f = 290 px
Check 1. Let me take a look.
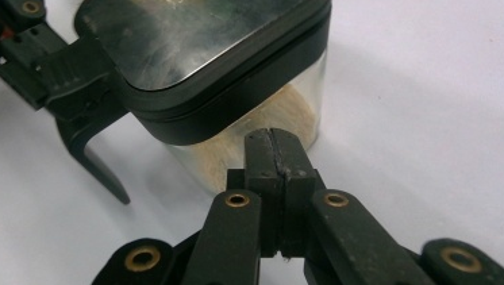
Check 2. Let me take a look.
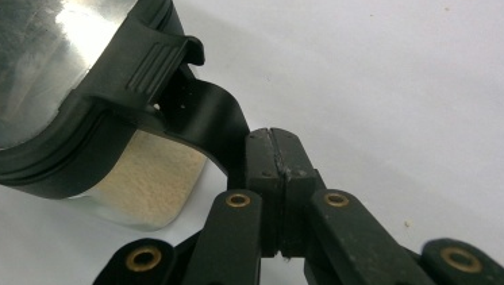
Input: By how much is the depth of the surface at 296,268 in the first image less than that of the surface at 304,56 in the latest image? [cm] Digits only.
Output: 4.2
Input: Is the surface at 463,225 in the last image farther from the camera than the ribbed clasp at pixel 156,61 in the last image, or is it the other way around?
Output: surface at 463,225 in the last image
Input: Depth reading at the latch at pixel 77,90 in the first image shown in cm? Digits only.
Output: 9.8
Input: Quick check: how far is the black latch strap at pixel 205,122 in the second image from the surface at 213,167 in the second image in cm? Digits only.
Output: 8.3
